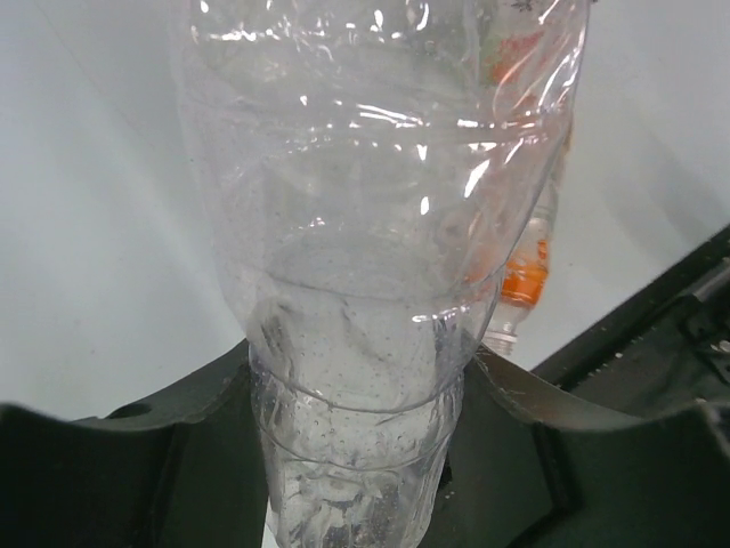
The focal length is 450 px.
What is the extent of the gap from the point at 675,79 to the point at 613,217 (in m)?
0.174

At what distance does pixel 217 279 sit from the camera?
0.382 meters

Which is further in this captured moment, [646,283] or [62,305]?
[646,283]

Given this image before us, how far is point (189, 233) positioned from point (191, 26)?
0.195m

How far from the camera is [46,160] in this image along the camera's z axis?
38.7 cm

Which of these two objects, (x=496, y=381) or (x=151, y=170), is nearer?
(x=496, y=381)

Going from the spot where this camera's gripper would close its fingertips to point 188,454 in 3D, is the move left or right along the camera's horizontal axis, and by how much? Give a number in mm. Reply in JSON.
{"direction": "left", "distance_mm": 27}

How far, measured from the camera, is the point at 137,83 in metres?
0.407

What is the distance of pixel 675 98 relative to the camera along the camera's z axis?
0.455m

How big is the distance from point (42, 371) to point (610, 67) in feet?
1.962

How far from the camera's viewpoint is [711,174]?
0.444 m

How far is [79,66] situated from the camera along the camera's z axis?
15.94 inches

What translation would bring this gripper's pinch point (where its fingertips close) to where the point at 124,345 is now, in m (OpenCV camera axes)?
(-0.200, 0.038, 0.216)

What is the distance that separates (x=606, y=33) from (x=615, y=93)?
68 mm

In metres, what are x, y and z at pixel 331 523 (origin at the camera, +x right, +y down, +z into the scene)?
(-0.011, 0.075, 0.135)

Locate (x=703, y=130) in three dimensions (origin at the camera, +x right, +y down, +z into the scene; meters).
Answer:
(0.342, -0.150, 0.451)

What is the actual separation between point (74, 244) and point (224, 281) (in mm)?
130

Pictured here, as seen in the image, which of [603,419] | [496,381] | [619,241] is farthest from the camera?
[619,241]

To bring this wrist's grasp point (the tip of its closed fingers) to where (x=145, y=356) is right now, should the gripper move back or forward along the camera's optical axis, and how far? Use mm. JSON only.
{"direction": "forward", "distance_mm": 216}

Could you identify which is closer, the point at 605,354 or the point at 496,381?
the point at 496,381

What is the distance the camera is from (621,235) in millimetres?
423

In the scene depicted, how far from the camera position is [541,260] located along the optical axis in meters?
0.349

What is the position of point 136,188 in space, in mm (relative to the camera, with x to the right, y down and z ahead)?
(-205, -78, 389)

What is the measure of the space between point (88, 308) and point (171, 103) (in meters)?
0.197

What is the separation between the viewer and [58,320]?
0.365 m

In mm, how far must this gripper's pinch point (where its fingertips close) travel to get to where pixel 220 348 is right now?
258

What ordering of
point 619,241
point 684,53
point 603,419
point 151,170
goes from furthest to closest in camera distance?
1. point 684,53
2. point 619,241
3. point 151,170
4. point 603,419
